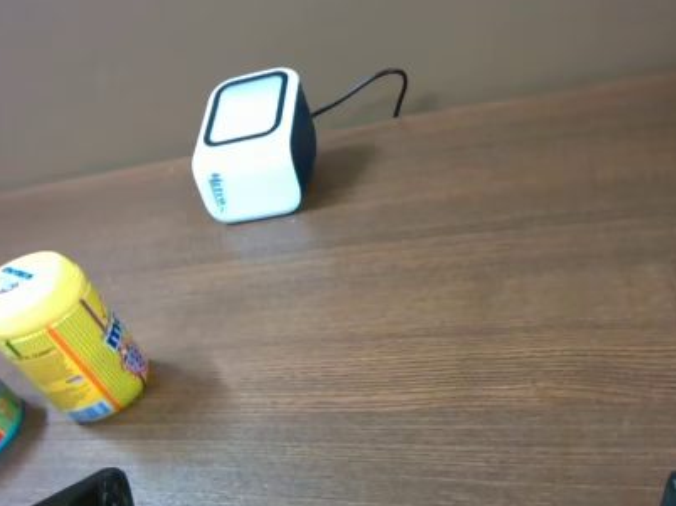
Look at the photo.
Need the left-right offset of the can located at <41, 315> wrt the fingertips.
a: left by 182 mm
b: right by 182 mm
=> a
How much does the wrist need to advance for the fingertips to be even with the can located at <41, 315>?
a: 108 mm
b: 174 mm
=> b
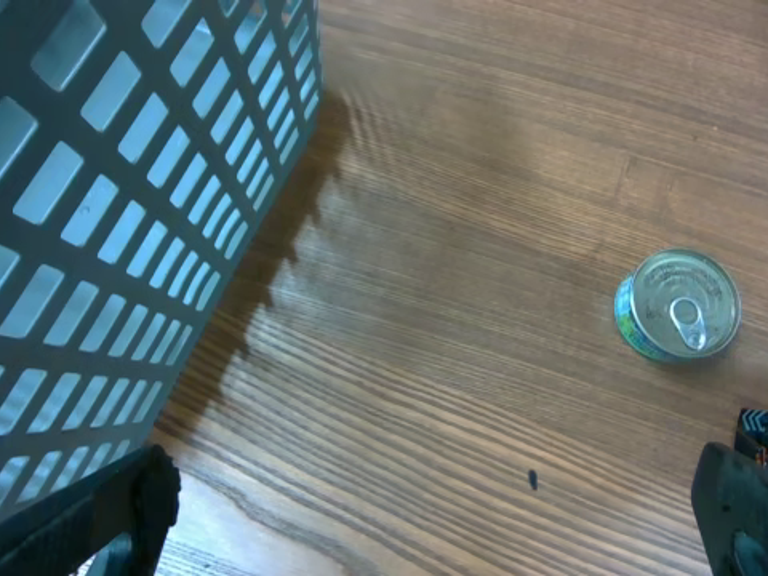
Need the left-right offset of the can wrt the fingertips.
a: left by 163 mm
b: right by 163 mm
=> b
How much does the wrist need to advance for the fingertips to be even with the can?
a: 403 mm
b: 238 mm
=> b
